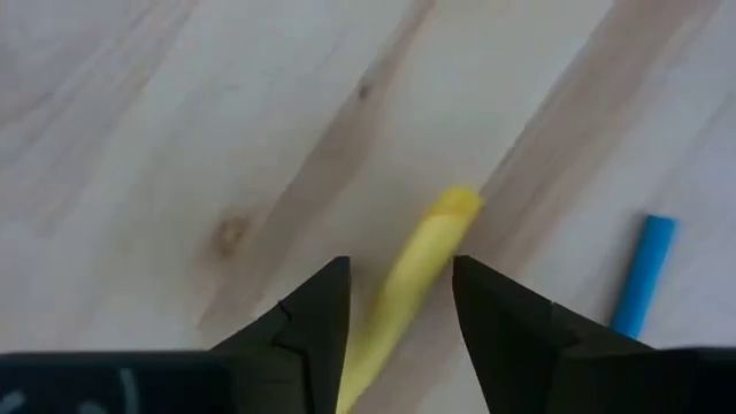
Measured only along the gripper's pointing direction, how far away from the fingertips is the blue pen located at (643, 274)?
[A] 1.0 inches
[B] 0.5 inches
B
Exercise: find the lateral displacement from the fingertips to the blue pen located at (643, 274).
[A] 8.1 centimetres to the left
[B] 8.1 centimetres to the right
B
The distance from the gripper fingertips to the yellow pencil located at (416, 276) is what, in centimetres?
0.4 centimetres.
